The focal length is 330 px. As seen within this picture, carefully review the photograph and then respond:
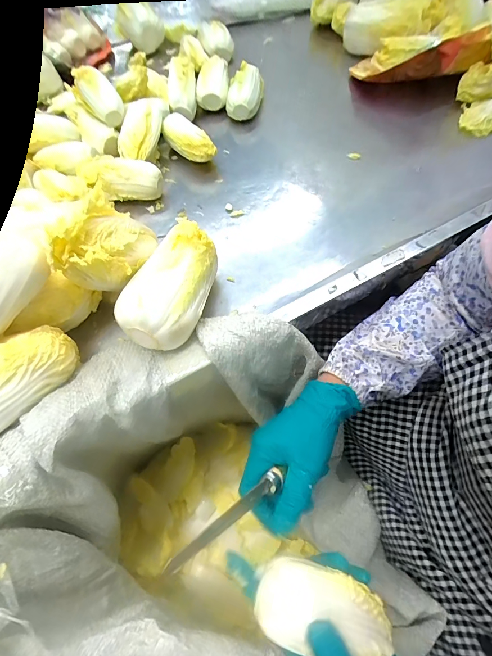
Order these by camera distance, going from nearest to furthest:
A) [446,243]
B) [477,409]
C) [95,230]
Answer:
[477,409] → [95,230] → [446,243]

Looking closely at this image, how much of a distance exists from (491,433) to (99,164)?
51.7 cm

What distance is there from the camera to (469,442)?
0.254 metres

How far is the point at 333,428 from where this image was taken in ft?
0.991

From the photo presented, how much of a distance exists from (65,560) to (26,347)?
22.6cm

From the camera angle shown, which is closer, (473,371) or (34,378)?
(473,371)

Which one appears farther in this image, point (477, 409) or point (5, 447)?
point (5, 447)

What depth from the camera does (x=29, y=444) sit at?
27.9cm

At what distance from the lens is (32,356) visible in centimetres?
29.0

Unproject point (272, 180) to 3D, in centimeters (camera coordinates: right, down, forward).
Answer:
(3.8, -21.2, 47.4)

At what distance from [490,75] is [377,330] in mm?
439

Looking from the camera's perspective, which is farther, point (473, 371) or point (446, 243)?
point (446, 243)

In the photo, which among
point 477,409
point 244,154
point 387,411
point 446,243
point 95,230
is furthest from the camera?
point 244,154

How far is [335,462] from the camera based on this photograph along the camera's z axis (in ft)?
1.342

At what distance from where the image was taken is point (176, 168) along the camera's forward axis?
51.0 centimetres

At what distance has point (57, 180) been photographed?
1.397ft

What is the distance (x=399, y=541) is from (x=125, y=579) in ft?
1.134

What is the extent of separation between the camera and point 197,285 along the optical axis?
1.043ft

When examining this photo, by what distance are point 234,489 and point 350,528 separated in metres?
0.198

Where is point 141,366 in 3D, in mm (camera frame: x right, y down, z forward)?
(-98, 36, 309)

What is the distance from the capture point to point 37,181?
434 mm

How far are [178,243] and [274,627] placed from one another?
12.65 inches

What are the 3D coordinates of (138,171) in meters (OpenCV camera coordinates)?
(-0.141, -0.205, 0.434)
